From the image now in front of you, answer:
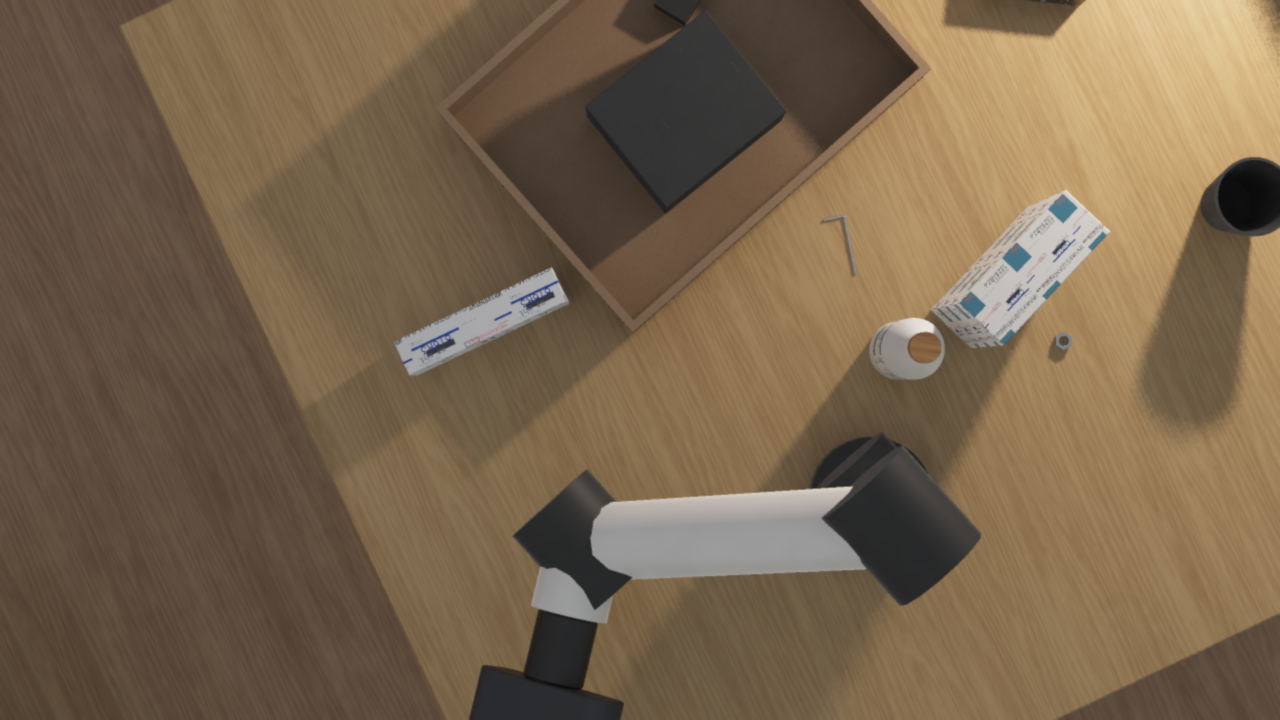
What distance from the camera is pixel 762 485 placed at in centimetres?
242.7

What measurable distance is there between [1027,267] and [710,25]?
0.403 metres

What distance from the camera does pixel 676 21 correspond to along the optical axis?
2.428 metres

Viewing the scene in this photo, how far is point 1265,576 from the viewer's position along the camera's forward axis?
2.426 meters

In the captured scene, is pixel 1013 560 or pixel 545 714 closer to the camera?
pixel 545 714

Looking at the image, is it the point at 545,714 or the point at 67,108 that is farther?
the point at 67,108

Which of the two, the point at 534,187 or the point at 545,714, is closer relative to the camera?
the point at 545,714

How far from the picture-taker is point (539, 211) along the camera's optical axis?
2426mm

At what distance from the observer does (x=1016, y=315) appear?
2.209m

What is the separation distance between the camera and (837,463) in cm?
239.2

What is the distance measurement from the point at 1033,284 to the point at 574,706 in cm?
58.5

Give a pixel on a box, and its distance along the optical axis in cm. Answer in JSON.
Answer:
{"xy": [481, 322], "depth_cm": 234.1}

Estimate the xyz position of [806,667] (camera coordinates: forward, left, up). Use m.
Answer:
(2.425, -0.172, -0.318)

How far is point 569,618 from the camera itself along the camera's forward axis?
2211mm

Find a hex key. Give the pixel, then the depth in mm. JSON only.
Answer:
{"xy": [848, 238], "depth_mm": 2426}

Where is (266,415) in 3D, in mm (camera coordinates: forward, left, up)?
(3140, 500, -74)

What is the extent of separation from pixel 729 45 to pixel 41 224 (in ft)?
3.971

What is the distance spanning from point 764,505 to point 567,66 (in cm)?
57.0

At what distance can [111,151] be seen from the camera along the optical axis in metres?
3.142
